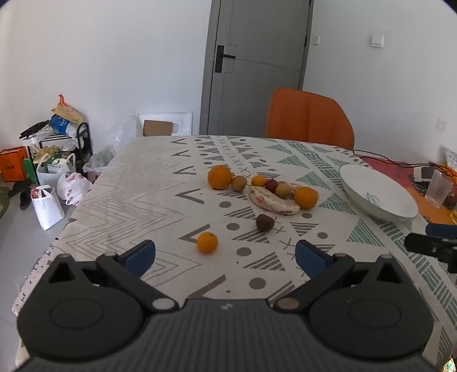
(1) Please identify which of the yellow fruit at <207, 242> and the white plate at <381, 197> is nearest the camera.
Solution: The yellow fruit.
